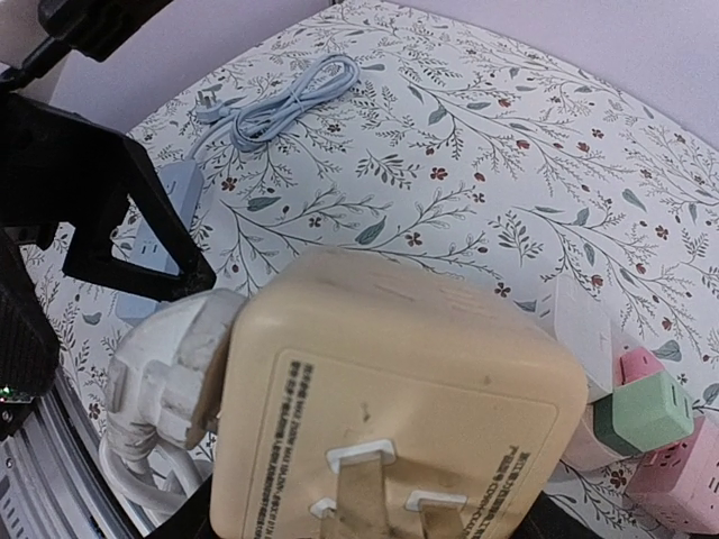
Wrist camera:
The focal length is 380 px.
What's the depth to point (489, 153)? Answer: The estimated depth of point (489, 153) from the camera is 359 mm.
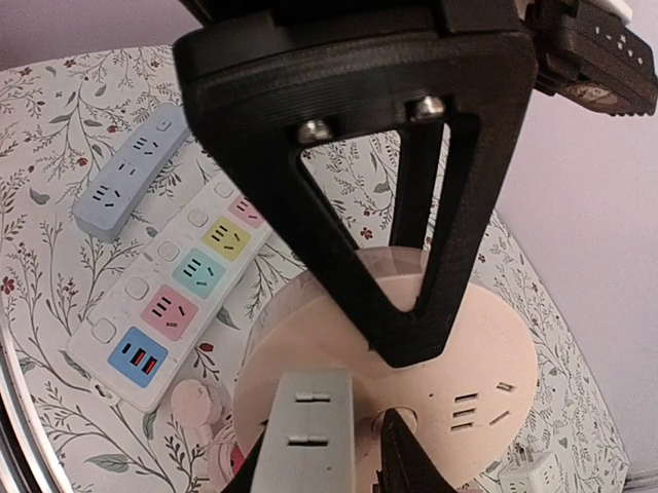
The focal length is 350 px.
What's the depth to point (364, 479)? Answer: The estimated depth of point (364, 479) from the camera is 101 mm.
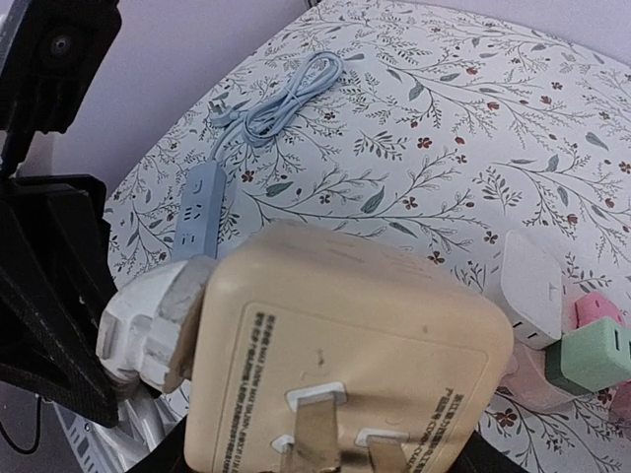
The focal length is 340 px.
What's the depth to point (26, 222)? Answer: The estimated depth of point (26, 222) from the camera is 90 mm.
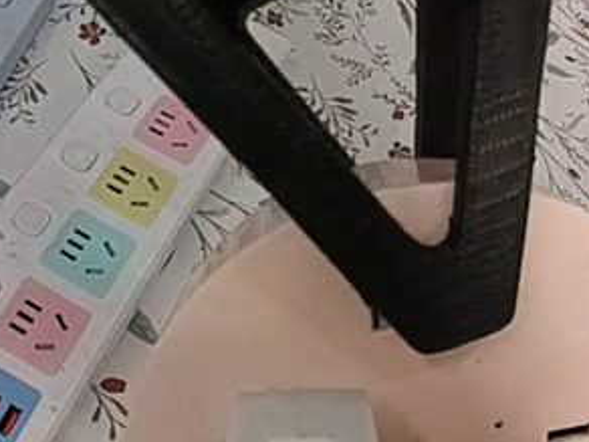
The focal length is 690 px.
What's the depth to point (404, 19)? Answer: The estimated depth of point (404, 19) from the camera is 501 mm.
